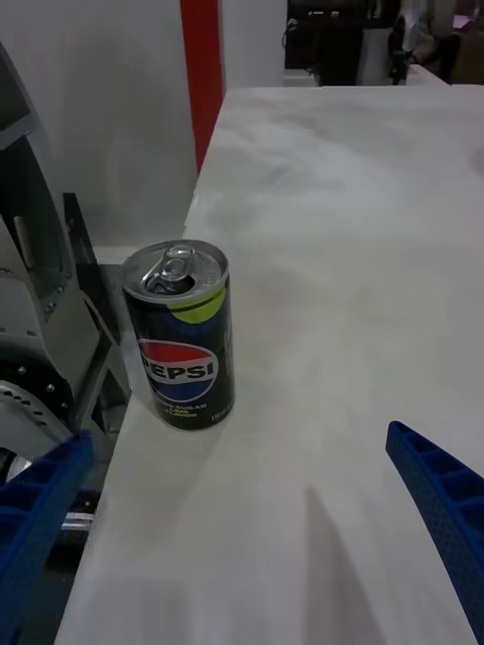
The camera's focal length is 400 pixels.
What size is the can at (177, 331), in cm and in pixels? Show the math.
Real size ~ 10.6 cm
Opposite edges: (173, 240), (182, 428)
Size in the image = sqrt((182 - 173)**2 + (428 - 240)**2) = 188 px
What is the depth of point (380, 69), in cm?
224.8
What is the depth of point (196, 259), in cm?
19.1
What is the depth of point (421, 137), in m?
0.630
